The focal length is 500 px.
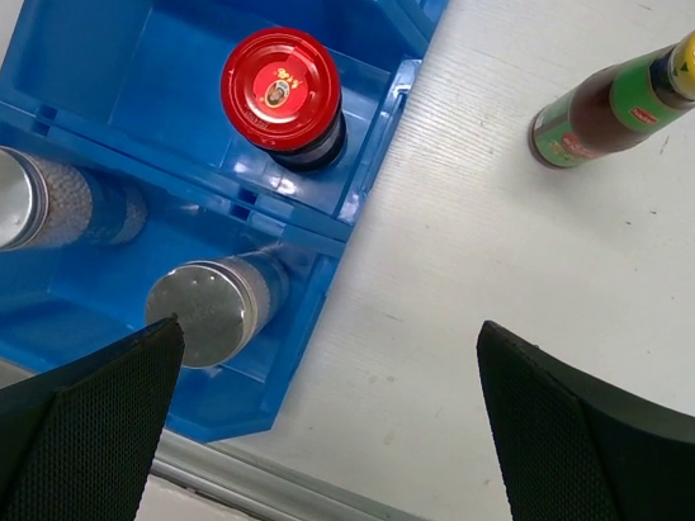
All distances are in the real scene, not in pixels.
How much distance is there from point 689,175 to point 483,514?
331mm

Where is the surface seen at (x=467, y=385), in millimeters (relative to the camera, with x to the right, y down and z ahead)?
(101, 106, 416)

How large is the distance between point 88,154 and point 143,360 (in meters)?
0.231

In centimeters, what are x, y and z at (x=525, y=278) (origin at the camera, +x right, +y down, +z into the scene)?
(14.8, 1.5, 41.0)

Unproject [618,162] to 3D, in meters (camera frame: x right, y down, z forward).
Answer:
(0.221, -0.080, 0.403)

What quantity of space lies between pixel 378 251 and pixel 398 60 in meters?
0.147

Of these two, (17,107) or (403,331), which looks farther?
(403,331)

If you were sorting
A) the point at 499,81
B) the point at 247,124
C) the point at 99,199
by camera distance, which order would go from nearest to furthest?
the point at 247,124
the point at 99,199
the point at 499,81

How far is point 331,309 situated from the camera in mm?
417

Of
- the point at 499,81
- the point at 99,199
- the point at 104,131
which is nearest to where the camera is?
the point at 104,131

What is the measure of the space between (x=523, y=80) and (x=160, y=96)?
29.6cm

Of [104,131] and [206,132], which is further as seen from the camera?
[206,132]

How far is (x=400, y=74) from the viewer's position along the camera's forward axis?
1.150ft

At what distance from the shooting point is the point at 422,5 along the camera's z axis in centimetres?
35.4

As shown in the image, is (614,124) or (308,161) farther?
(308,161)

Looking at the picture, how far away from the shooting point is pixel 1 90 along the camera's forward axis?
306mm

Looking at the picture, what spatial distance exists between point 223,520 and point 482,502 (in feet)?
0.733

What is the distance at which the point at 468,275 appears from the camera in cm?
41.1

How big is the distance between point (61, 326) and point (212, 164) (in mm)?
171

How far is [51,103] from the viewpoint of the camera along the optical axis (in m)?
0.338

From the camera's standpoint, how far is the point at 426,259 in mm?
412

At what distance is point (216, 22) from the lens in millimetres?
404

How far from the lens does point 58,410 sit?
0.285 ft
